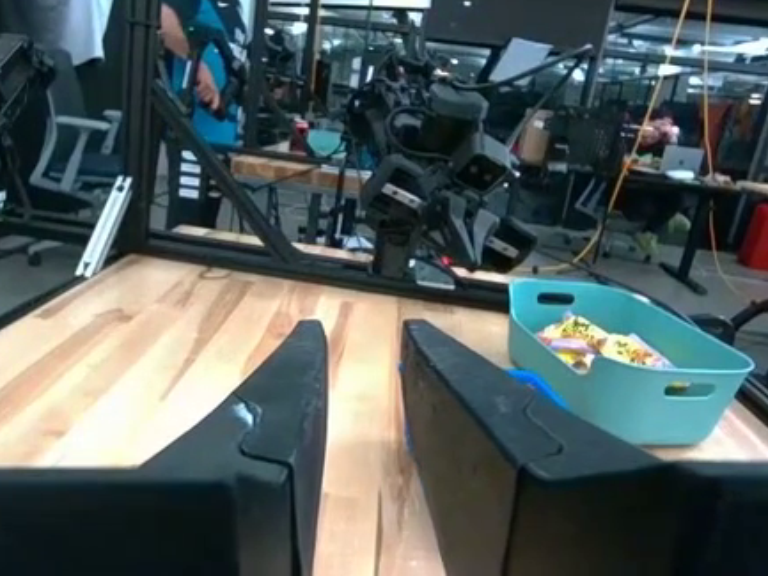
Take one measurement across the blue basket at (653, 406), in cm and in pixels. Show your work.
True size ≈ 20.9 cm
Edges: (510, 299), (718, 417)
Size in pixels = sqrt((718 - 510)^2 + (417 - 299)^2) = 239 px
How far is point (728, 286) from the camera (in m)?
3.942
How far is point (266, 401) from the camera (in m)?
0.072
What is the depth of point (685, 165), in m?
3.964
